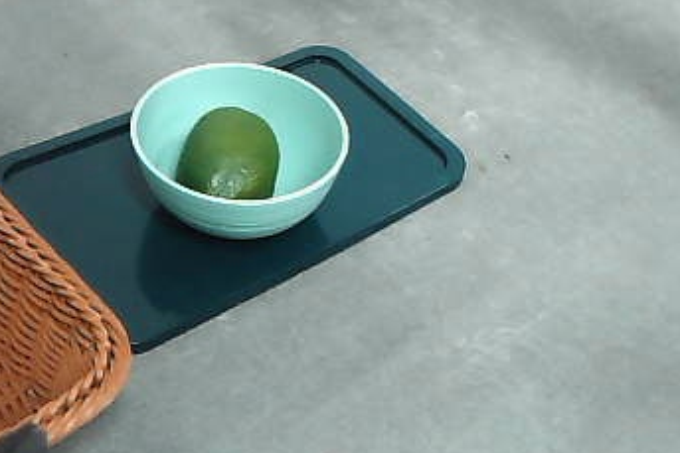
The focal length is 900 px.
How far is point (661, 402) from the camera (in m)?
0.487
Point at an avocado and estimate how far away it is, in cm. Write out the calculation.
Location: (230, 159)
Opposite edges: (184, 143), (277, 161)
Apparent size = √((277 − 184)² + (161 − 143)²) = 95 px
True size ≈ 5.4 cm
Depth = focal length × true size ÷ apparent size = 900 × 5.4 ÷ 95 = 51.2 cm
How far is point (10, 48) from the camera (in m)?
0.613
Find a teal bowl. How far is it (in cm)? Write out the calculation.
Location: (309, 123)
Opposite edges: (135, 151), (346, 151)
Apparent size = 346 − 135 = 211 px
True size ≈ 11.9 cm
Depth = focal length × true size ÷ apparent size = 900 × 11.9 ÷ 211 = 50.8 cm
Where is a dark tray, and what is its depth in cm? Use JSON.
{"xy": [167, 277], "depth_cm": 49.3}
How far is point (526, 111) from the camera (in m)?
0.647
